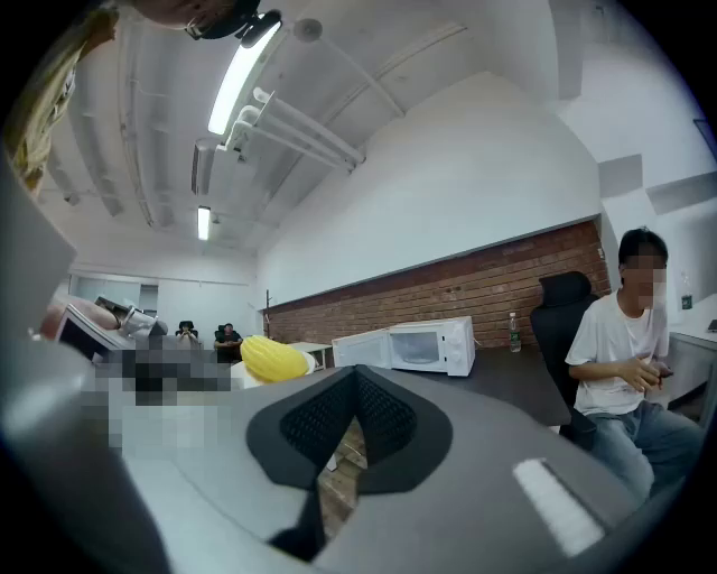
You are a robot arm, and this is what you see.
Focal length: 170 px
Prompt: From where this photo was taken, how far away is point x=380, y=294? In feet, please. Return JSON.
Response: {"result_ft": 5.3}

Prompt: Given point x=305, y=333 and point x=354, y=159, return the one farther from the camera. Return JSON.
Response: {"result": "point x=305, y=333"}

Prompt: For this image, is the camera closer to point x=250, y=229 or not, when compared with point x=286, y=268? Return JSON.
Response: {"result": false}

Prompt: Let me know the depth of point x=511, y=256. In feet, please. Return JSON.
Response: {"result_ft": 2.9}

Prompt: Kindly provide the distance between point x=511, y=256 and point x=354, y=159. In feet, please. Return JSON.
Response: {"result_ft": 6.2}

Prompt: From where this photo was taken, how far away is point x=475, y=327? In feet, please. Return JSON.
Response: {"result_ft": 3.4}

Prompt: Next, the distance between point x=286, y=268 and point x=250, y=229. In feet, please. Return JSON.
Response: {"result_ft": 5.2}

